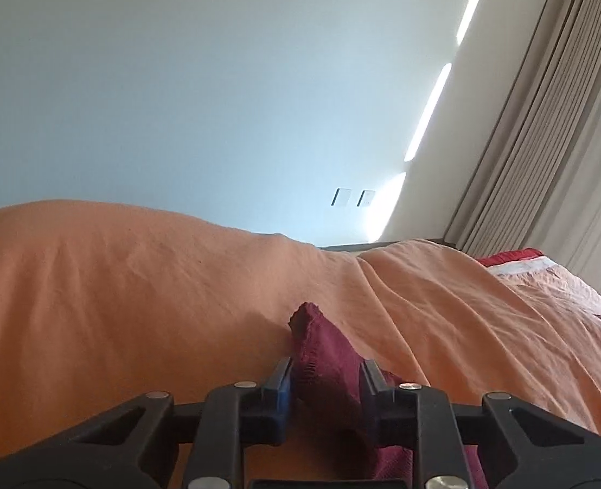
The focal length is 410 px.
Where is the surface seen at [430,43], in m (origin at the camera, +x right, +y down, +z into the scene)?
(0.588, -0.949, 1.670)

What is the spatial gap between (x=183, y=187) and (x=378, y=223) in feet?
3.827

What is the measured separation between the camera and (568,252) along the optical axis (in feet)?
7.022

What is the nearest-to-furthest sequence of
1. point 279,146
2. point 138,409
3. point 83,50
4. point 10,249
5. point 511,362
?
point 138,409
point 10,249
point 511,362
point 83,50
point 279,146

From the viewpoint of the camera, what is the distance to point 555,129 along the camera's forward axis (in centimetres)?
213.7

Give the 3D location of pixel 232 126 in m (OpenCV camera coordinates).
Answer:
(-0.234, -0.404, 1.344)

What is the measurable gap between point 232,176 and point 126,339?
4.348ft

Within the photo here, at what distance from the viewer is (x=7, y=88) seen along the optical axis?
32.09 inches

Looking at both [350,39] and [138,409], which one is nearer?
[138,409]

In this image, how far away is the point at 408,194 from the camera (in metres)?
2.209

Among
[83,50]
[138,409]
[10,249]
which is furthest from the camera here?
[83,50]

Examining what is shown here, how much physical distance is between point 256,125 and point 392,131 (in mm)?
749

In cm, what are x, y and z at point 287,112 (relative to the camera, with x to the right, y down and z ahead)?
(-5.4, -48.6, 145.1)

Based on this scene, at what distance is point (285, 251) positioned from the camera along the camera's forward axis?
35.6 centimetres

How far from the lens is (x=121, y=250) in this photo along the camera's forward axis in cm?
22.2

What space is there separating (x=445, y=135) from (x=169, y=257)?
2.181 metres

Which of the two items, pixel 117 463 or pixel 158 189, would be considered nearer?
pixel 117 463

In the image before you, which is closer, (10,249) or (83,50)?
(10,249)

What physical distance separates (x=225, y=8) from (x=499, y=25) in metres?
1.655

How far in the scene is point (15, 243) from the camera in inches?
7.25

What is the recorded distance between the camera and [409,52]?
5.351ft

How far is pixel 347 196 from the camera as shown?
1916 mm
